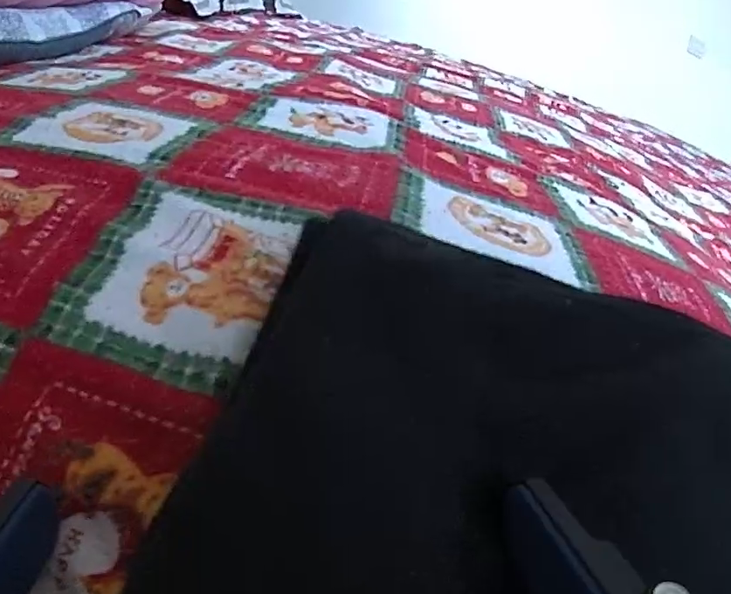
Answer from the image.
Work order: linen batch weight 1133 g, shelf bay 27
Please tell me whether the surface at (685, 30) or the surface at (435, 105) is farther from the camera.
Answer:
The surface at (685, 30), I'd say.
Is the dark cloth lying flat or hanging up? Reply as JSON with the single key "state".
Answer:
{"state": "lying flat"}
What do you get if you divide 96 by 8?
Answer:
Dividing 96 by 8 gives 12.
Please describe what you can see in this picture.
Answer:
A piece of black cloth lies on a bedspread-like cover with red and white squares, green borders and teddy bear pictures, with a pale wall behind and something pillow-like at the top left.
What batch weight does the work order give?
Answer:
1133 g
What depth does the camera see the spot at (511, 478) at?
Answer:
10.5 cm from the camera.
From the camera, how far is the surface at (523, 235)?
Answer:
The surface at (523, 235) sits about 24.3 cm away.
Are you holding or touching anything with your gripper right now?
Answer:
My gripper's fingers are right over a piece of black fabric and seem to be at or near it, but I can't tell whether they're gripping it.
